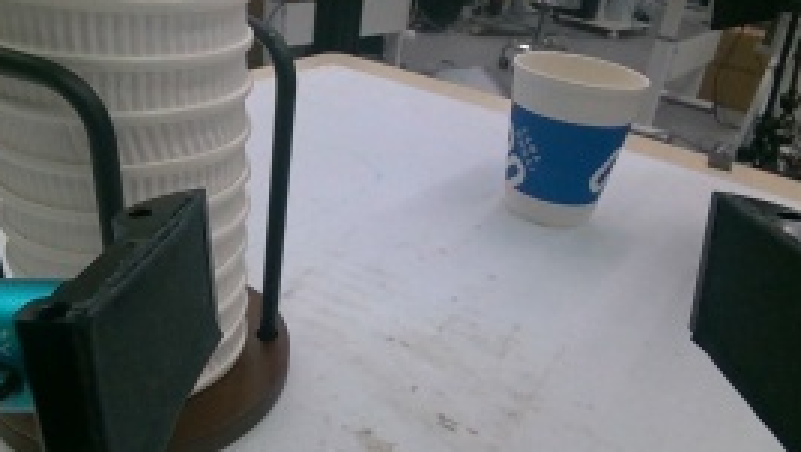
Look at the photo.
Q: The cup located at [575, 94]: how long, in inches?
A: About 4.3in.
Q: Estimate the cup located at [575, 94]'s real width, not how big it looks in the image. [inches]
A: About 2.5in.
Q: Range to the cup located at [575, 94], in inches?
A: About 13.9in.
